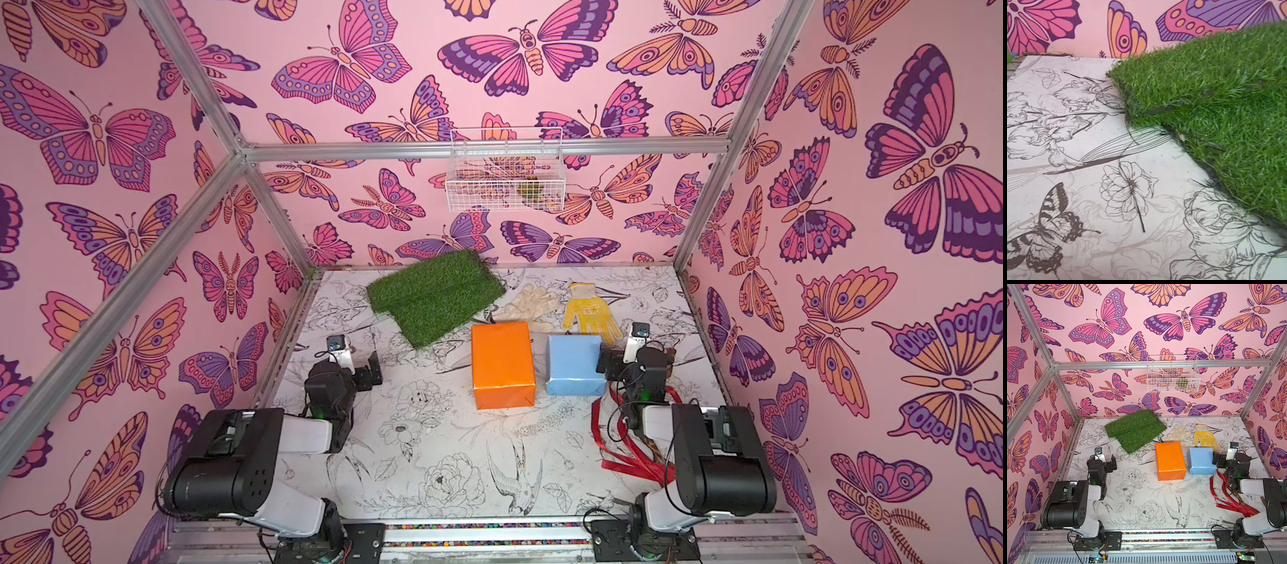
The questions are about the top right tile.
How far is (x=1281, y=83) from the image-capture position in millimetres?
298

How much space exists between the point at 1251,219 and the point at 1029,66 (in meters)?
0.389

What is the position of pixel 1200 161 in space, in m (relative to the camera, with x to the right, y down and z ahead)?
(0.052, 0.022, 0.246)

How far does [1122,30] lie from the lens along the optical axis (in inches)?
16.68

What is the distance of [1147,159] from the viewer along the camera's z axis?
25.3 cm

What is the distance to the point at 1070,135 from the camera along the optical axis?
0.276 m

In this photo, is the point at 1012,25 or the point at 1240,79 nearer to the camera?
the point at 1240,79

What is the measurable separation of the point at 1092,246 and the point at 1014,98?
0.249 metres

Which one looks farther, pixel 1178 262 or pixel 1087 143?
pixel 1087 143

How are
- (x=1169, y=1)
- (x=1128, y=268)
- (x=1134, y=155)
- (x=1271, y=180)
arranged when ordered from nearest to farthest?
(x=1128, y=268) → (x=1271, y=180) → (x=1134, y=155) → (x=1169, y=1)

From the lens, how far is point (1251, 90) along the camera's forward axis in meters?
0.289

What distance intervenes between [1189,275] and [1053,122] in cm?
22.7

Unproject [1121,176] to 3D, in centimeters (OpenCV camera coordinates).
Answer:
(-2.7, 3.5, 23.5)

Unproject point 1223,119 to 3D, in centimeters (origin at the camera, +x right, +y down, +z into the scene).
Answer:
(8.6, -2.1, 28.5)

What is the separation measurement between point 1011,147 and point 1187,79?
216 millimetres

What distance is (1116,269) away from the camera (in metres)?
0.170

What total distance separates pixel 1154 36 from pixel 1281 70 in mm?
214

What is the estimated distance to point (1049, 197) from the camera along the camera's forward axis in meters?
0.211

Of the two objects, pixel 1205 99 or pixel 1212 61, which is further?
pixel 1212 61

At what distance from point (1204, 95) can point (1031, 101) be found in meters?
0.233

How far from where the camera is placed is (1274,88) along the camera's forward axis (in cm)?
29.9

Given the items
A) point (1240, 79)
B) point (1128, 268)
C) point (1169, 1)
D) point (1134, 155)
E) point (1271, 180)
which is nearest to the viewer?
point (1128, 268)

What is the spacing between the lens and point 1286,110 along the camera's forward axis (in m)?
0.303
